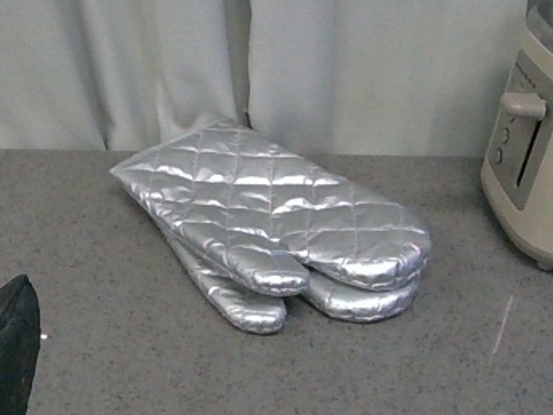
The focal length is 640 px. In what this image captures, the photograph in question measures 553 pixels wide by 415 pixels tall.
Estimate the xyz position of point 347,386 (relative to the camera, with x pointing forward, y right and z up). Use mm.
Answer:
(442, 47, -121)

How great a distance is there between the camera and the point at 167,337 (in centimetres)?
46.9

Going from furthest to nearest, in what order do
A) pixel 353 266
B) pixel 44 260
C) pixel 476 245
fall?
pixel 476 245 > pixel 44 260 > pixel 353 266

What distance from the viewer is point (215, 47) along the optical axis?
0.61 m

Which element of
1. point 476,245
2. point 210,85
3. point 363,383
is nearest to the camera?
point 363,383

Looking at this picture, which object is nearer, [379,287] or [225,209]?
[379,287]

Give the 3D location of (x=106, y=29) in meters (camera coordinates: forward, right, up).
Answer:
(0.601, -0.164, 0.172)

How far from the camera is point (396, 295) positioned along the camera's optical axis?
48.8cm

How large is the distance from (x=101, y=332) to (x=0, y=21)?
0.32m

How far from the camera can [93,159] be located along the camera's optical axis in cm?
66.0

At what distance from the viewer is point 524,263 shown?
563 mm

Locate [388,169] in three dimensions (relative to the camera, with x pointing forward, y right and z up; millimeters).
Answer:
(678, 117, 41)

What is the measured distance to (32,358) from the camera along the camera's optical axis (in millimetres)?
95

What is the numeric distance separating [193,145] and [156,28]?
11.7 cm

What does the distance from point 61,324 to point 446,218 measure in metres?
0.36

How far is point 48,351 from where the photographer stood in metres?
0.45

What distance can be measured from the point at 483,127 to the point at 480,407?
0.34m

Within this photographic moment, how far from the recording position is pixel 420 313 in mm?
505

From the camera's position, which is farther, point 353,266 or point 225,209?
point 225,209

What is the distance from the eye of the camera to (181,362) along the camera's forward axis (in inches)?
17.73

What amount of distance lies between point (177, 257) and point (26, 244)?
0.432 feet

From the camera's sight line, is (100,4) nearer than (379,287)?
No
